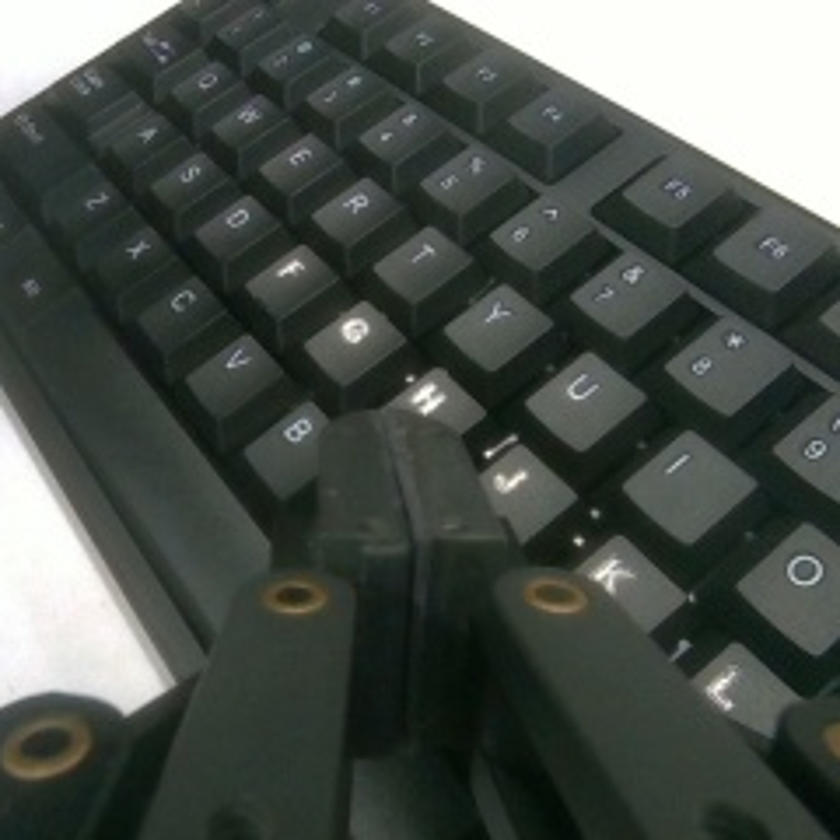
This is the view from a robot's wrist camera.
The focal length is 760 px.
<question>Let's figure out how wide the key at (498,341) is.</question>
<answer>roughly 0.7 in</answer>
